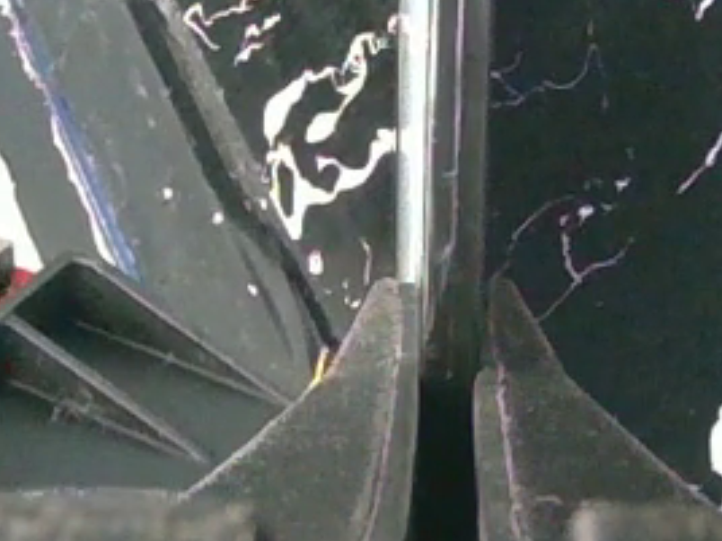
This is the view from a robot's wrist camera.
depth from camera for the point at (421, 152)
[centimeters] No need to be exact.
About 11 centimeters
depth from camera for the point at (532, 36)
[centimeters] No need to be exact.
About 28 centimeters
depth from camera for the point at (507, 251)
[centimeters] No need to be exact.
About 30 centimeters
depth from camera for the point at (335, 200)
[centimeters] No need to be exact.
About 34 centimeters
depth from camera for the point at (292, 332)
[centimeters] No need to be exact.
About 38 centimeters
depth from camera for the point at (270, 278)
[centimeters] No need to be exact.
About 38 centimeters
